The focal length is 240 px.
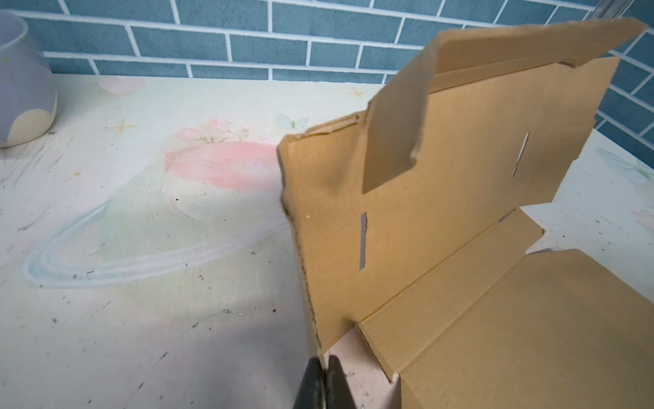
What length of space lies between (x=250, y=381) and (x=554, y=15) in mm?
757

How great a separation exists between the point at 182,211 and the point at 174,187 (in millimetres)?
32

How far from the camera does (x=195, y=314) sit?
16.9 cm

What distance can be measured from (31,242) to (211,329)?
0.523 ft

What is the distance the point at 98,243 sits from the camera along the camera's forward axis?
191 millimetres

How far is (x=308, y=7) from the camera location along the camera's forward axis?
1.286 ft

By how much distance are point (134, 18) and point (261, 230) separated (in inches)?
13.58

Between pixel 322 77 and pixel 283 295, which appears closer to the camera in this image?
pixel 283 295

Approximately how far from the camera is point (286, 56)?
43.0 centimetres

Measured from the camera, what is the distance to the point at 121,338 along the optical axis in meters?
0.152

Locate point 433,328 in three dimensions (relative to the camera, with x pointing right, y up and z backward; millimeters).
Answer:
(82, -90, -185)

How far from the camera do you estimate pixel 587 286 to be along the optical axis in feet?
0.761

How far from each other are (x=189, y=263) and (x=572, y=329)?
0.317 m

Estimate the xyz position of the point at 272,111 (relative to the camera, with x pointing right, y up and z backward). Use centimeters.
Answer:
(-7.9, 12.0, -35.4)

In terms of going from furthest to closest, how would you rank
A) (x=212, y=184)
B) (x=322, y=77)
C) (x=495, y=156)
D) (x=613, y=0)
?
(x=613, y=0) > (x=322, y=77) > (x=212, y=184) > (x=495, y=156)

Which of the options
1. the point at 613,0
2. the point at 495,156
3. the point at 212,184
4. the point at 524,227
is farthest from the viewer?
the point at 613,0

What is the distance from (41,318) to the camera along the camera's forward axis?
0.152 metres

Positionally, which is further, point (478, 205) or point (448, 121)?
point (478, 205)

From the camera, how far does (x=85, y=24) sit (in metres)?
0.333

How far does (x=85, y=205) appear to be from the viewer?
0.211m

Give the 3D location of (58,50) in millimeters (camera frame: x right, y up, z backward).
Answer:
(-364, 195, -342)

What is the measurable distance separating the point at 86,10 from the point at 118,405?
17.03 inches
